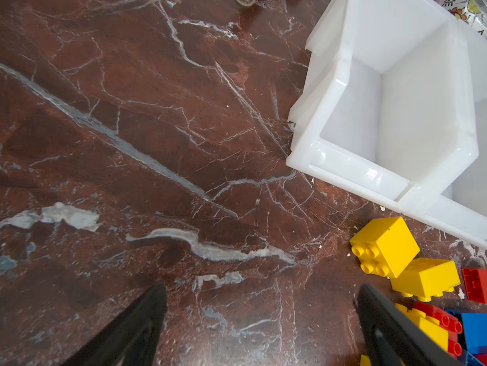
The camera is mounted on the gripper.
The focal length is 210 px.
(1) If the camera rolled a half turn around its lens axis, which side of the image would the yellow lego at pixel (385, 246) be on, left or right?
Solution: left
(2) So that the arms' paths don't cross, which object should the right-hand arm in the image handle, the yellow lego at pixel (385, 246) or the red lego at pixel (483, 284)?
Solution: the red lego
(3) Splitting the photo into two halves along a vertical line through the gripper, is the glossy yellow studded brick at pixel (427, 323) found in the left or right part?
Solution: right
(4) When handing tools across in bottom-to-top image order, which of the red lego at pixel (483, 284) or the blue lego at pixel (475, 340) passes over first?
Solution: the blue lego
